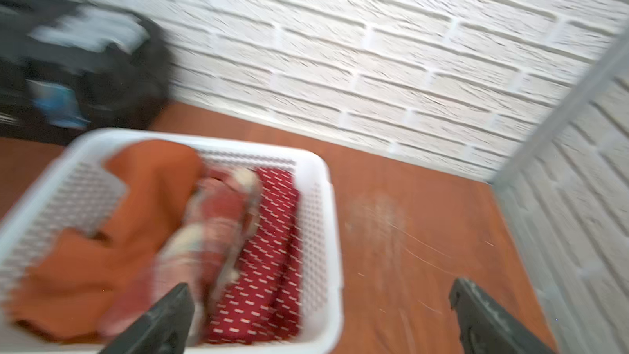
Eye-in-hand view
The separation between the fingertips and the orange cloth located at 68,289 measures 37.3 cm.
Centering the tool tip on the white plastic lattice basket located at 76,193 calls for a sideways translation of 33.5 cm to the left.
The white plastic lattice basket located at 76,193 is at a depth of 34.5 cm.
